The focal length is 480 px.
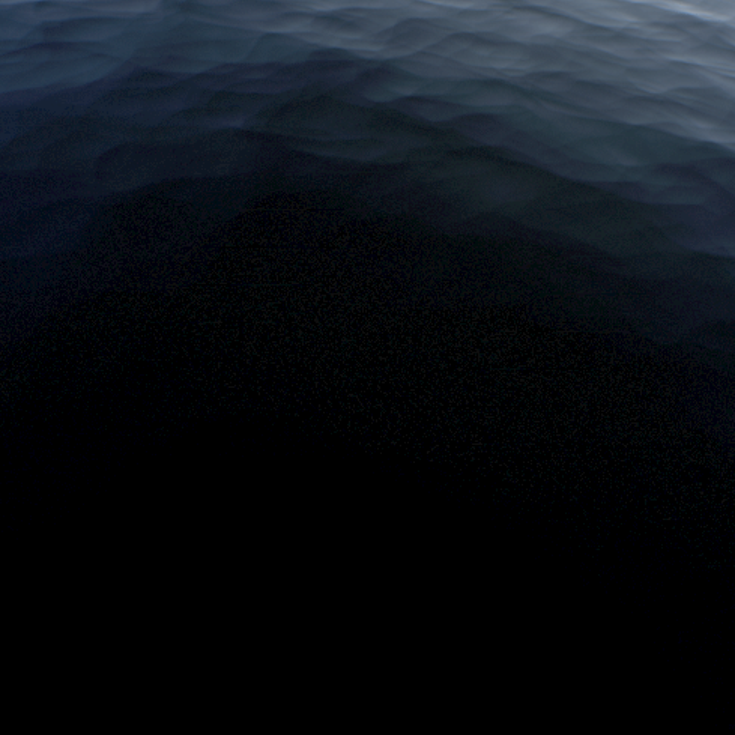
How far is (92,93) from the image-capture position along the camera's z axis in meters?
22.9

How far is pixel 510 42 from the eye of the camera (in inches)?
1185

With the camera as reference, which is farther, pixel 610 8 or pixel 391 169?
pixel 610 8

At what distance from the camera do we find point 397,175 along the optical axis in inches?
811

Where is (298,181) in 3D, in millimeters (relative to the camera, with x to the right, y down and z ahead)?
(-2572, -7256, 19863)

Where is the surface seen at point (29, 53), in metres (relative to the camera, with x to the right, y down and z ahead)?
(-15.26, -14.25, 24.78)

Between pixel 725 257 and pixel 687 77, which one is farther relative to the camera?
pixel 687 77

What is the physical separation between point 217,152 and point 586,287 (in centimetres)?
1547

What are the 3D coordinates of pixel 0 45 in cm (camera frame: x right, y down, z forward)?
(-1660, -1463, 2500)

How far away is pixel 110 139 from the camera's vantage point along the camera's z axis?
20.9m

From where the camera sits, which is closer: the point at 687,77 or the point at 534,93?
the point at 534,93

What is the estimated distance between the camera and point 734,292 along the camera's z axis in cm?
1719

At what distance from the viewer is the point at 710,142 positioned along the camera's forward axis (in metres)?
24.1

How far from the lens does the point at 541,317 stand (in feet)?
52.2

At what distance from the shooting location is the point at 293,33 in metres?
28.3

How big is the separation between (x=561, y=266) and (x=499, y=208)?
3815 millimetres

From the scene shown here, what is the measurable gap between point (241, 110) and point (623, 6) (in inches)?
1245

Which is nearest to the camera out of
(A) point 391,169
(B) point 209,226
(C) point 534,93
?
(B) point 209,226

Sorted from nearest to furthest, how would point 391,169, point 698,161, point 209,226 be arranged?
1. point 209,226
2. point 391,169
3. point 698,161

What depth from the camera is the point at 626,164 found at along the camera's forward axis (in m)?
22.3

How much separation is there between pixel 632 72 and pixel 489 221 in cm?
1898

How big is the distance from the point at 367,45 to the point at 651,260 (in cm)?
2003

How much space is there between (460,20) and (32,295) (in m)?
30.0
